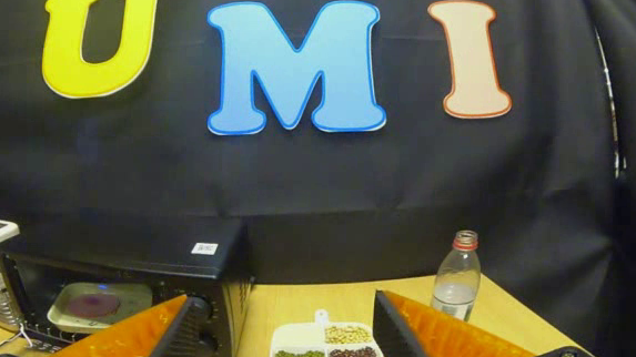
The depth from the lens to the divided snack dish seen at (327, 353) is 44 cm.
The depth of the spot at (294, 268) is 67 cm.
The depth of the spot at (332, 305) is 61 cm.
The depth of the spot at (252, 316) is 56 cm.
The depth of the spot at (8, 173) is 60 cm.
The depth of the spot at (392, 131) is 65 cm.
